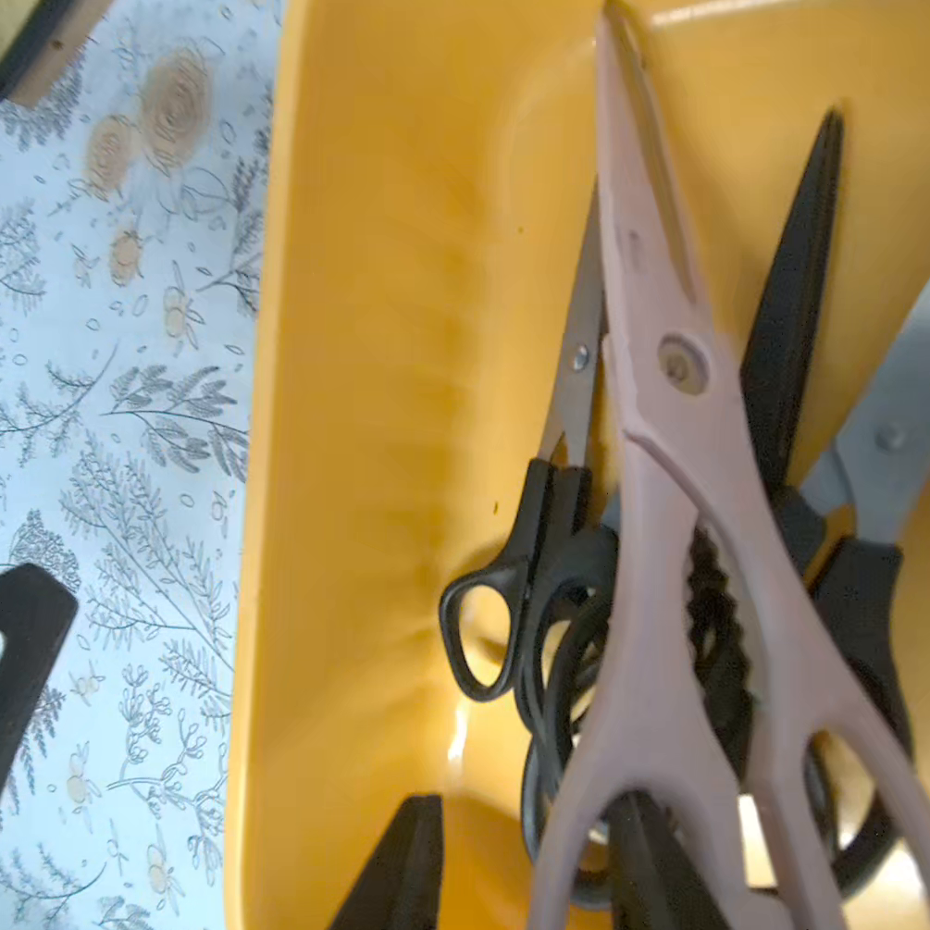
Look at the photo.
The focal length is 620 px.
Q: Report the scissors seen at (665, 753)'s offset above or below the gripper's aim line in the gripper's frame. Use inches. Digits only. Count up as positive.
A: +0.6
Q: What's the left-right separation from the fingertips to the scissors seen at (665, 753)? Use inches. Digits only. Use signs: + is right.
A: +0.8
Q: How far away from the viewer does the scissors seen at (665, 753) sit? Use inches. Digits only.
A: 3.5
